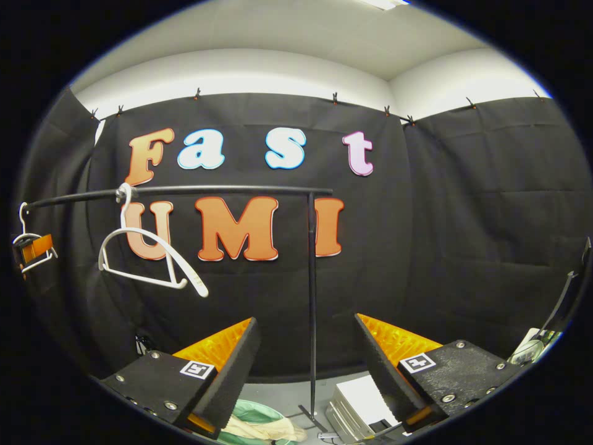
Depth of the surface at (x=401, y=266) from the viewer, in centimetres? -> Depth: 108.6 centimetres.
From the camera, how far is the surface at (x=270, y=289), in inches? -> 36.2 inches.
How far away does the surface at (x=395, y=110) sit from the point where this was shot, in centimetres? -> Somewhere near 125.9 centimetres.
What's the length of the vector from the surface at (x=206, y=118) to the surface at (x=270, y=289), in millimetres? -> Roughly 1088 millimetres.
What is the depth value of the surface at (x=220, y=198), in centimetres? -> Its depth is about 85.9 centimetres.
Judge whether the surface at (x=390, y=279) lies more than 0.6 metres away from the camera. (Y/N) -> Y
